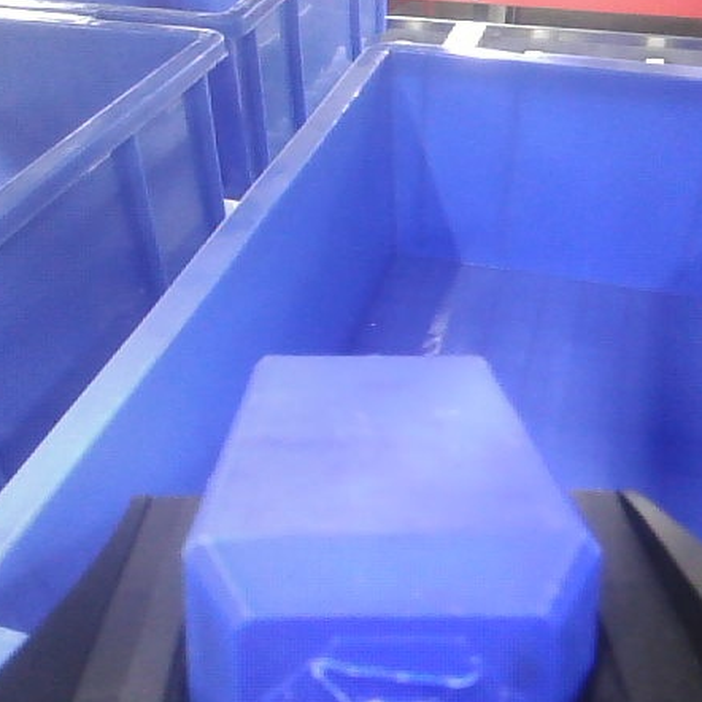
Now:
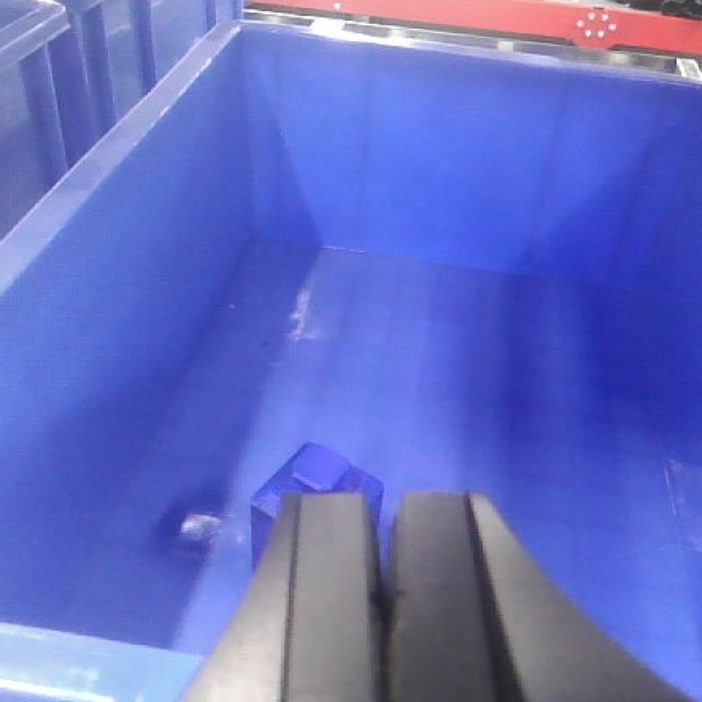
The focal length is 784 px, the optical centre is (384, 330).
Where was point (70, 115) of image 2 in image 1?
[225, 138]
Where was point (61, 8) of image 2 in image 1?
[219, 37]
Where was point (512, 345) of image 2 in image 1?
[662, 372]
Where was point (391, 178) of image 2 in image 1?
[536, 196]
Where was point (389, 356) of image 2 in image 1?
[531, 381]
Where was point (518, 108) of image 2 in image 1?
[675, 123]
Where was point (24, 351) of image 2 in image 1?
[191, 389]
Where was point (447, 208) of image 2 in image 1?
[593, 226]
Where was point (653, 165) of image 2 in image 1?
out of view
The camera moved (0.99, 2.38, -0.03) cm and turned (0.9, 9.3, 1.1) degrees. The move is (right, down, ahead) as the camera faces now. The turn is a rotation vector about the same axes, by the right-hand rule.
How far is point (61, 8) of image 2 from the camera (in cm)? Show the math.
Match in image 1: (219, 37)
Lens distortion: small
Corrected for the turn = (219, 37) rotated by (-0.9, -9.3, -1.1) degrees = (76, 41)
Shift in y = 41 - 8 = 33 px
Pixels from centre = 41 - 330 = -289 px
Depth = (focal length × move down - pixels from centre × move ahead) / shift = (784 × 2.38 - (-289) × (-0.03)) / 33 = (1865.92 - 8.67) / 33 = 1857.25 / 33 = 56.3 cm
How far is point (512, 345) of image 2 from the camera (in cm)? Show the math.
Match in image 1: (662, 372)
Lens distortion: small
Corrected for the turn = (662, 372) rotated by (-0.9, -9.3, -1.1) degrees = (526, 378)
Shift in y = 378 - 345 = 33 px
Pixels from centre = 378 - 330 = 48 px
Depth = (focal length × move down - pixels from centre × move ahead) / shift = (784 × 2.38 - 48 × (-0.03)) / 33 = (1865.92 - (-1.44)) / 33 = 1867.36 / 33 = 56.6 cm
